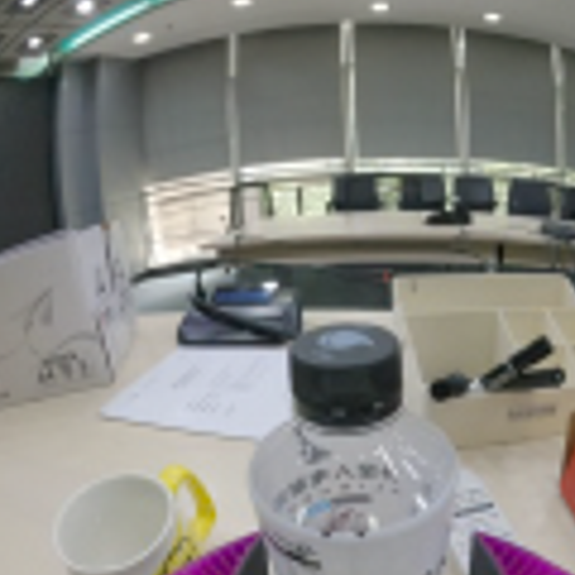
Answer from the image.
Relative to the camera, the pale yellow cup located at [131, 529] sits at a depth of 22 centimeters.
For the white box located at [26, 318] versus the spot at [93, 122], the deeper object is the spot at [93, 122].
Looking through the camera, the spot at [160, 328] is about 77 centimeters away.
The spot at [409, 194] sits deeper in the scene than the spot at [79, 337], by 403 centimeters.
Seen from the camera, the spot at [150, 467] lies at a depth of 37 centimeters.
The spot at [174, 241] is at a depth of 548 centimeters.
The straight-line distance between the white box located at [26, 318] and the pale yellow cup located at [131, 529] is 42 centimeters.
